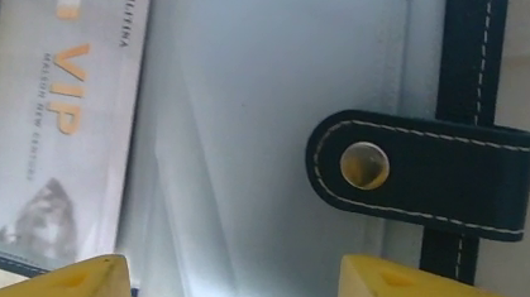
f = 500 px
[request] With pixel x increasing to the right, is the image centre's x minus the white VIP credit card located at (61,143)'s x-coordinate positive or negative?
[reply] positive
[request] Which way should the gripper drift, left or right, to bump into the white VIP credit card located at (61,143)?
[reply] left
